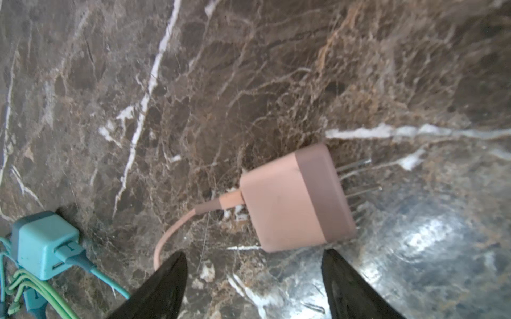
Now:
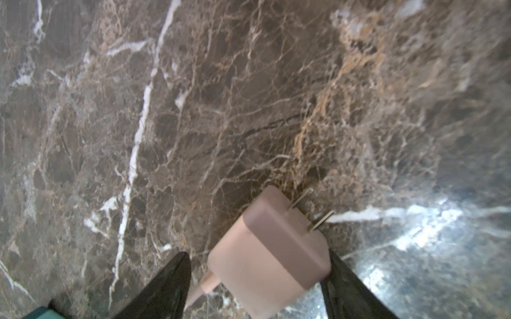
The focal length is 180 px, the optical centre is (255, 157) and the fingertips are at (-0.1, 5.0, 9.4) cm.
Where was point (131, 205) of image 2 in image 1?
[148, 114]
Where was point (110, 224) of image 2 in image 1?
[124, 133]
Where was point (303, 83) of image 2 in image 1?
out of view
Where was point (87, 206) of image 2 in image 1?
[103, 115]
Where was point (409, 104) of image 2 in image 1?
[440, 19]
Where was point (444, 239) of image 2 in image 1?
[450, 160]
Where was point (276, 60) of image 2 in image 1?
out of view
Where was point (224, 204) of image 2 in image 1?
[239, 116]
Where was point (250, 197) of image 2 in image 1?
[266, 110]
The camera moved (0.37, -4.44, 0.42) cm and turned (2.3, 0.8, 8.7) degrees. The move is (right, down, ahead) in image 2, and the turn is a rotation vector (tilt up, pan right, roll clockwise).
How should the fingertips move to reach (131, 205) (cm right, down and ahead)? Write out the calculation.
Same point in image 1: (148, 114)
Lens distortion: small, but non-square pixels can throw off triangulation
Estimated depth: about 13.0 cm
Right of the camera: about -9.0 cm
Down from the camera: about 3.2 cm
From the fingertips = (right, down, depth) - fingertips = (-9.0, 3.2, 13.0) - (-0.1, 5.0, 9.4) = (-8.9, -1.8, 3.6) cm
Is that point where the fingertips would close? no
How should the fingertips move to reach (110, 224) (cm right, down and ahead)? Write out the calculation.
Same point in image 1: (124, 133)
Lens distortion: small, but non-square pixels can throw off triangulation
Estimated depth: about 13.9 cm
Right of the camera: about -11.2 cm
Down from the camera: about 4.9 cm
From the fingertips = (right, down, depth) - fingertips = (-11.2, 4.9, 13.9) - (-0.1, 5.0, 9.4) = (-11.1, -0.1, 4.5) cm
Is that point where the fingertips would close? no
